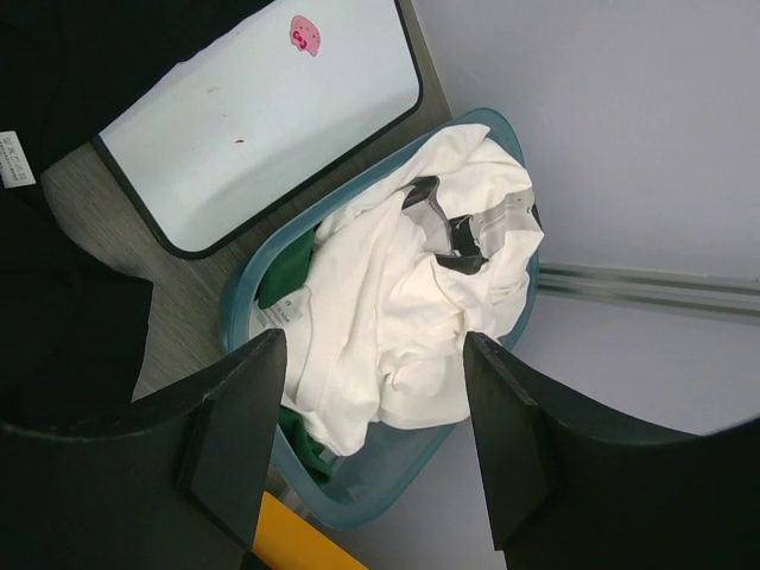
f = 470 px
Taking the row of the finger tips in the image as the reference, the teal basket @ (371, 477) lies below it.
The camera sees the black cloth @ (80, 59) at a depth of 9.5 inches.
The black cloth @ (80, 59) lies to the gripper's left.
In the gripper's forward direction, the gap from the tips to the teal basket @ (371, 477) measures 1.7 inches.
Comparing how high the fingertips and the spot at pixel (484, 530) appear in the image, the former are higher.
